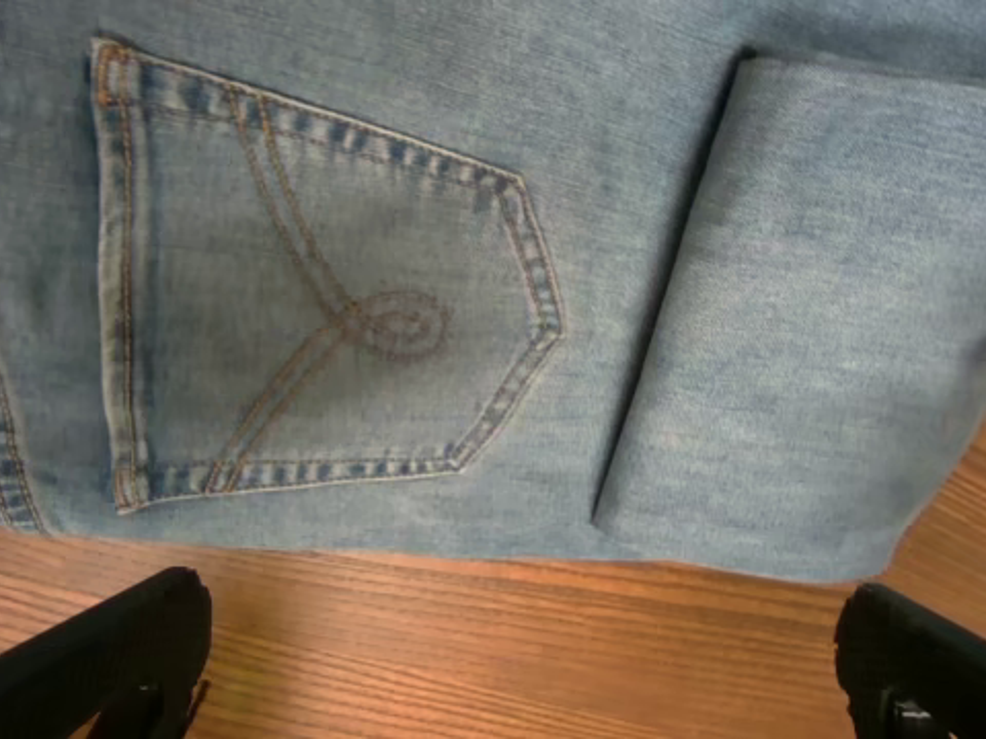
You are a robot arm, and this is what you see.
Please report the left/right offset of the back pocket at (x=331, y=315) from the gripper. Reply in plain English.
The off-center distance of the back pocket at (x=331, y=315) from the gripper centerline is 0.063 m to the left.
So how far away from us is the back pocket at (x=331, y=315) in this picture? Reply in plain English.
From the lens, the back pocket at (x=331, y=315) is about 0.216 m away.
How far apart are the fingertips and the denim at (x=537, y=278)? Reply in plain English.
The gap from the gripper tips to the denim at (x=537, y=278) is around 0.153 m.
